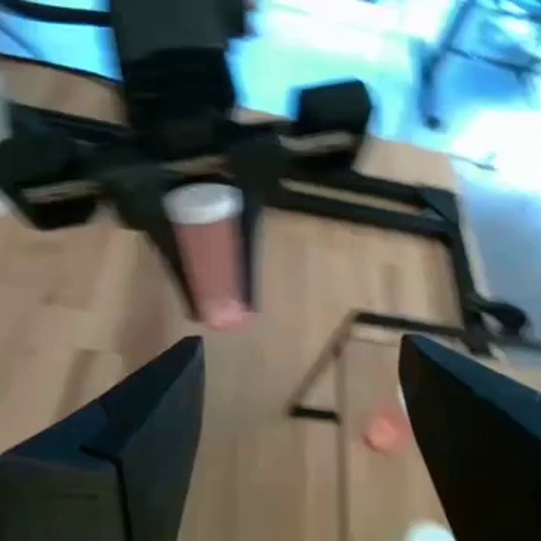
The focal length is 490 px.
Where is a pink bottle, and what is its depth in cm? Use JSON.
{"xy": [202, 205], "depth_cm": 22.7}
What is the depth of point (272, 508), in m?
0.411
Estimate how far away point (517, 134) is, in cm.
250.0
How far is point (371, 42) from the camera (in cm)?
271.2
